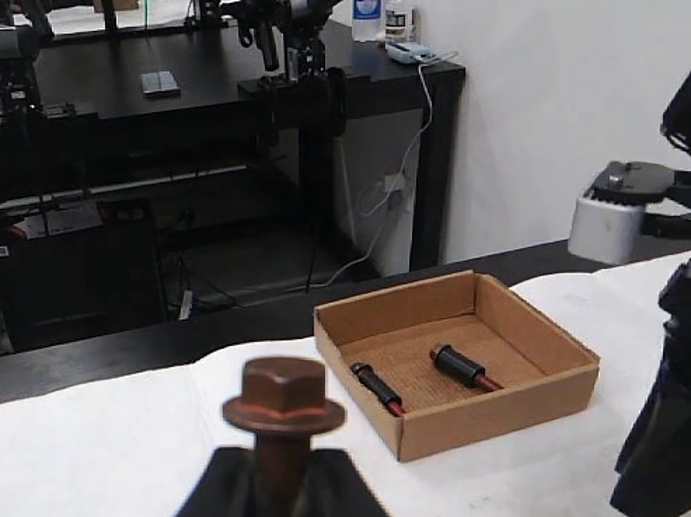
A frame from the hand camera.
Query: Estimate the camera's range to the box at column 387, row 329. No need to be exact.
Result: About 60 cm.
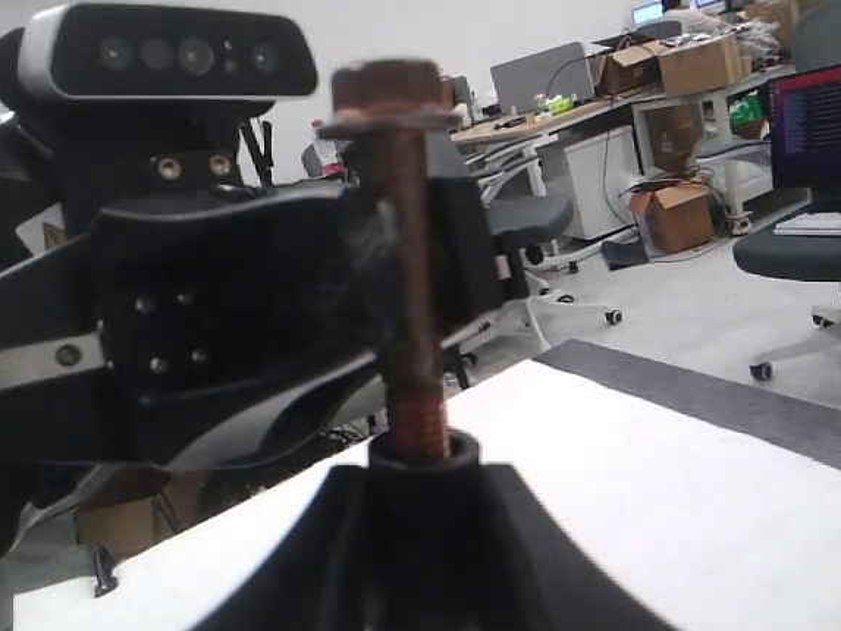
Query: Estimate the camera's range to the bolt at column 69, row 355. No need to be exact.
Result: About 15 cm.
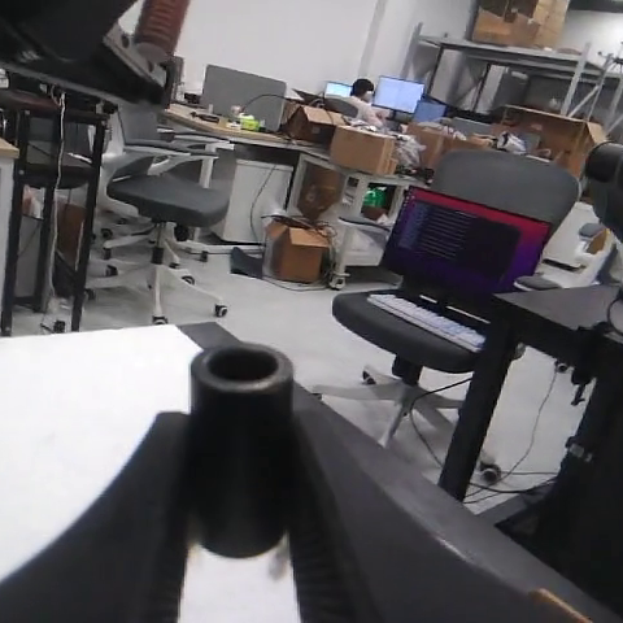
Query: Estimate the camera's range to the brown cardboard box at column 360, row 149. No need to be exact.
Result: About 350 cm.
